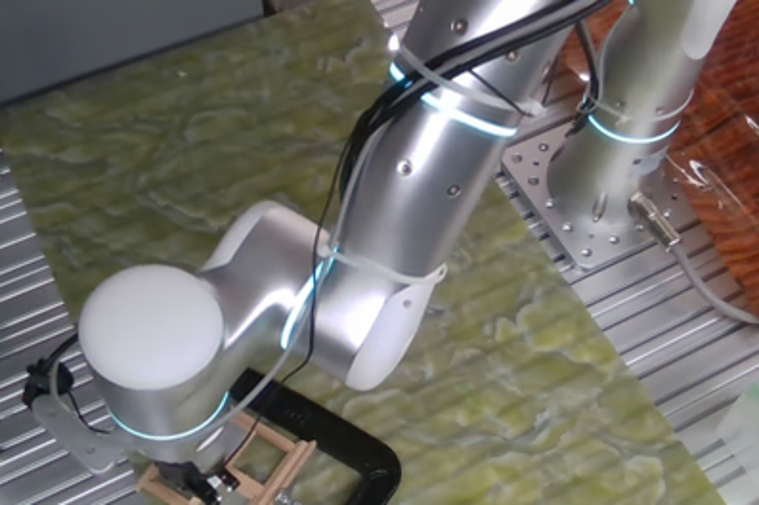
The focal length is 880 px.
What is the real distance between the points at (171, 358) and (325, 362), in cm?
14.1
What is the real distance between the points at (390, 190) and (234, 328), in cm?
14.8
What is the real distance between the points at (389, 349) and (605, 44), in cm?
55.8
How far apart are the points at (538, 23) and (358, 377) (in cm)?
28.6
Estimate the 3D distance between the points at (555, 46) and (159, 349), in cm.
32.8
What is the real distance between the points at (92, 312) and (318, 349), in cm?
17.2
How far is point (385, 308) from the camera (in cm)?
65.6
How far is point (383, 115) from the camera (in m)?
0.611
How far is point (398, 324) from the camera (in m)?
0.662
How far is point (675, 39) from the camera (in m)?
0.939
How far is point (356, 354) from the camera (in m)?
0.668
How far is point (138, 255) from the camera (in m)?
0.596
